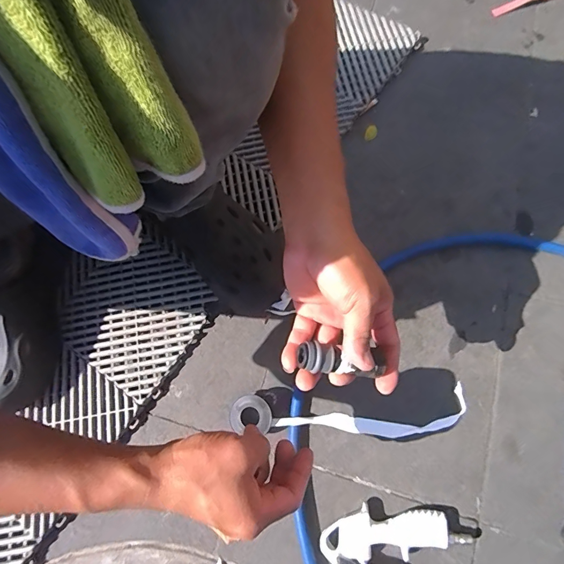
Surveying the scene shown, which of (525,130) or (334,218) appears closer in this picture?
(334,218)

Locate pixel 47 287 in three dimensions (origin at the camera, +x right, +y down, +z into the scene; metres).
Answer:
(-0.367, 0.008, 0.593)

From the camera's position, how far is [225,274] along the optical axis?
51.0 cm

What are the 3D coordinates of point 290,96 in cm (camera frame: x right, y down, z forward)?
(0.7, -15.7, 31.9)

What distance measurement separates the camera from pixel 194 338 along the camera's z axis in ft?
1.833

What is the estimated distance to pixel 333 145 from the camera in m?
0.324

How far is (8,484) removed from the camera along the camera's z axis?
0.851 ft

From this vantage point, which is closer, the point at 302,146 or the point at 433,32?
the point at 302,146

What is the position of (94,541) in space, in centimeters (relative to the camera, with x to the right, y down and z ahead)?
(-24.5, 33.9, 49.3)

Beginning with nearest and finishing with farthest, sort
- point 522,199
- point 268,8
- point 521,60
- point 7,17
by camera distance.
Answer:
1. point 7,17
2. point 268,8
3. point 522,199
4. point 521,60

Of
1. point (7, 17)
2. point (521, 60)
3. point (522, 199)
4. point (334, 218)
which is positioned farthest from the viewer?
point (521, 60)

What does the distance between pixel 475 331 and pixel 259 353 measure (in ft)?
1.017

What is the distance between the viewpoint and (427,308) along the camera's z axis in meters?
0.550

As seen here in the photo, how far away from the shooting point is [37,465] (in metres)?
0.268

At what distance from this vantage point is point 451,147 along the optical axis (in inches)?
25.70

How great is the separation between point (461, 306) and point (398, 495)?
26.9cm

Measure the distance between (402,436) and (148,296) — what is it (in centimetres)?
41.4

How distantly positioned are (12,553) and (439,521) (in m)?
0.539

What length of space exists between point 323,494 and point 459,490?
0.563 ft

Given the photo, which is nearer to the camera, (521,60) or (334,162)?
(334,162)

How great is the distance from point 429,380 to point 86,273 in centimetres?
53.6

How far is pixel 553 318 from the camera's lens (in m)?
0.535

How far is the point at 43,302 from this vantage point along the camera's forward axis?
1.911 feet
